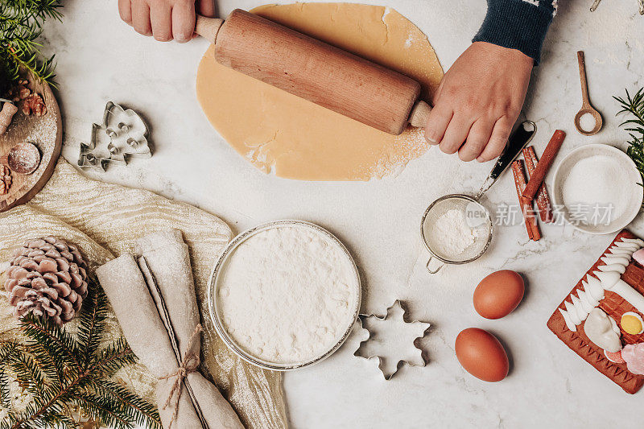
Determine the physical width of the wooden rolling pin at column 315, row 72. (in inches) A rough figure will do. 2
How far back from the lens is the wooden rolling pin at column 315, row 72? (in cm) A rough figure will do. 55
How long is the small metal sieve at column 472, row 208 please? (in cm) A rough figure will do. 20
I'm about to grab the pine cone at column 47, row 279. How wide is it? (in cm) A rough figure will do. 8
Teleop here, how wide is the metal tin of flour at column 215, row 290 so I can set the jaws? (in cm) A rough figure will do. 16
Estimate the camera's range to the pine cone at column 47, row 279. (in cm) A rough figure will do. 55
